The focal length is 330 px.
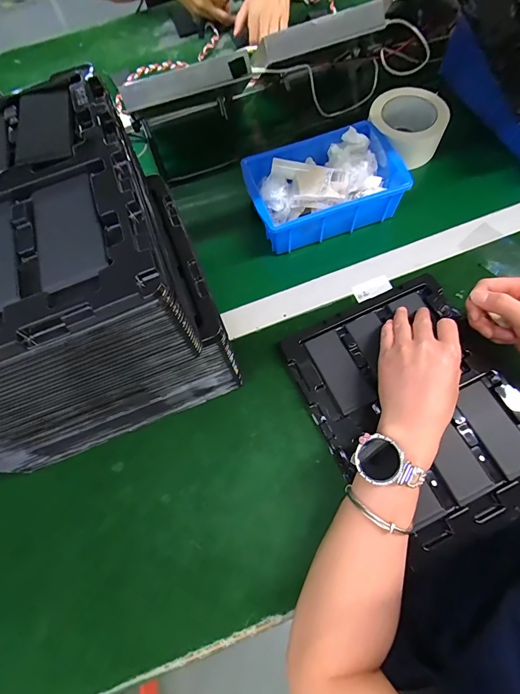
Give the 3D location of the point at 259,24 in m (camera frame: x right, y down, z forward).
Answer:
(0.000, -0.556, 0.578)

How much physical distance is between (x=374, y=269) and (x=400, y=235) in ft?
0.564

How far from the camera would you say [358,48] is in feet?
1.729

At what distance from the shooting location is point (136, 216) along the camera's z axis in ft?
0.748

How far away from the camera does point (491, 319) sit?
370 millimetres

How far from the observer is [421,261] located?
0.454 metres

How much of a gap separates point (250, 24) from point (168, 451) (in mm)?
717

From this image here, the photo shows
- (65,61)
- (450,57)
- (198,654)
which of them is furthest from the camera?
(65,61)

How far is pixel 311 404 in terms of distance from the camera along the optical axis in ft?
1.279

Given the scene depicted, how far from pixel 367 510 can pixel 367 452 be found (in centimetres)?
4.9

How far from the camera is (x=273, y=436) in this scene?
15.53 inches

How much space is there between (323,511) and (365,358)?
179 millimetres

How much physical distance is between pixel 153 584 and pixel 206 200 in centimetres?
50.1

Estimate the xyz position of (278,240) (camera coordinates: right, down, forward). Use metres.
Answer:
(0.025, -0.142, 0.450)

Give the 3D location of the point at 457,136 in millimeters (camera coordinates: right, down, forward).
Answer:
(304, -323, 514)

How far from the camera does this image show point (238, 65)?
1.559 ft

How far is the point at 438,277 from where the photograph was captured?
447 mm

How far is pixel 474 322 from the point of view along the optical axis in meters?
0.369

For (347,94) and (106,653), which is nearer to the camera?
(106,653)

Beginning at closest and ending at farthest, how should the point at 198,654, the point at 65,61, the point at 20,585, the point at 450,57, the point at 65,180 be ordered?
the point at 65,180 < the point at 198,654 < the point at 20,585 < the point at 450,57 < the point at 65,61

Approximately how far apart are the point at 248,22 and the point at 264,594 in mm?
854

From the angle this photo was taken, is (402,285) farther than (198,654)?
Yes

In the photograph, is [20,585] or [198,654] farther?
[20,585]
